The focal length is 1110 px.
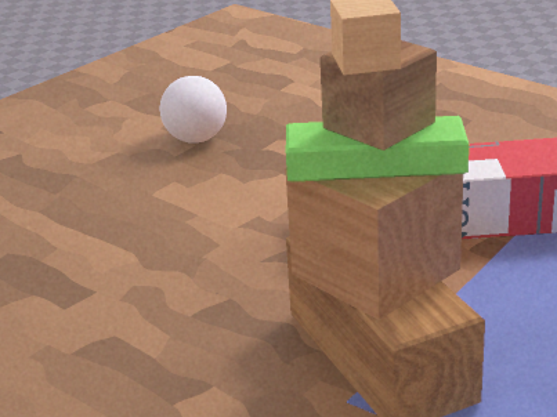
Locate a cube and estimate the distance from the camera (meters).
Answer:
[365, 33], 0.424 meters

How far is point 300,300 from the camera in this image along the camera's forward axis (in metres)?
0.533

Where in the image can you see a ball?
(192,109)

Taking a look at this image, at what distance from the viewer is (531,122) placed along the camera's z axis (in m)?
0.729

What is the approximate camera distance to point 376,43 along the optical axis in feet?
1.400

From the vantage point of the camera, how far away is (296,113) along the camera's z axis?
2.494 feet

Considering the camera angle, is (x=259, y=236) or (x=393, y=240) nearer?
(x=393, y=240)

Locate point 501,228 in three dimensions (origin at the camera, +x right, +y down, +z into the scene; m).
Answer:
(0.121, 0.011, 0.602)

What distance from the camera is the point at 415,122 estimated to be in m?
0.455

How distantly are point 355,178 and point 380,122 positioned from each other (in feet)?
0.101

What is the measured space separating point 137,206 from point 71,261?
0.065m

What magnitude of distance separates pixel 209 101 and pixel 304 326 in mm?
217

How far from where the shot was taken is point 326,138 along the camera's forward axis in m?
0.460

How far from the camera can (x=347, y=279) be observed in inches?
18.48

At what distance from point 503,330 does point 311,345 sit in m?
0.093

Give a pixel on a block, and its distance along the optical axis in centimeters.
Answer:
(365, 160), 45.5 centimeters

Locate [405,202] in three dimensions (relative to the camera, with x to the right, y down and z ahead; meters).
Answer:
(0.051, -0.003, 0.449)

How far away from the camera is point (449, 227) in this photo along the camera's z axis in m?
0.477
